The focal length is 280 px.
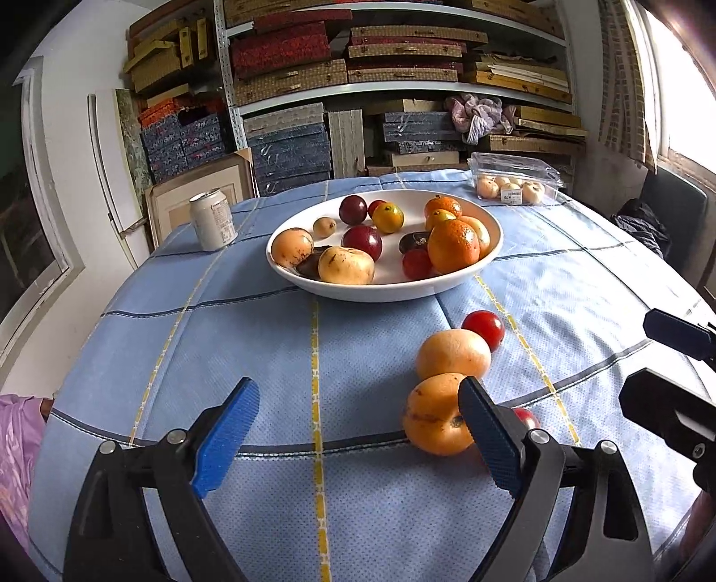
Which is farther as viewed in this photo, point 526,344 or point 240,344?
point 240,344

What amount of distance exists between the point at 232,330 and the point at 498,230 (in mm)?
282

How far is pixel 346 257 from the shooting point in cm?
21.8

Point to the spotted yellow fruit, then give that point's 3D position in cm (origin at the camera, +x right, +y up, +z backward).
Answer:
[432,413], at (3.4, -5.1, -11.9)

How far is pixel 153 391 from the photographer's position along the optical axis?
0.183 meters

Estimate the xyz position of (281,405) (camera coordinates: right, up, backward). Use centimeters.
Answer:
(-5.2, -6.7, -17.1)

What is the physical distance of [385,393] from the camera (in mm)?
171

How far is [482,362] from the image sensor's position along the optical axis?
0.472 feet

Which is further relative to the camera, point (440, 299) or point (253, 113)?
point (253, 113)

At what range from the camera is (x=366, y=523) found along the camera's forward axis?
10.8cm

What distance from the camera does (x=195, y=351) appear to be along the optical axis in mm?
218

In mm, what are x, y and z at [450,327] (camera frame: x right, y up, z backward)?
(73, -18, -211)

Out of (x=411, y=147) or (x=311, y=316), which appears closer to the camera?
(x=311, y=316)

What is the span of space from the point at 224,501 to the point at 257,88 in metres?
1.432

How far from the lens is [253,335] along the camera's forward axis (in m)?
0.227

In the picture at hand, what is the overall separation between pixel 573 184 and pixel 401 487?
190.4cm

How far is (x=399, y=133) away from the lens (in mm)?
1145

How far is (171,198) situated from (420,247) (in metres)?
1.432
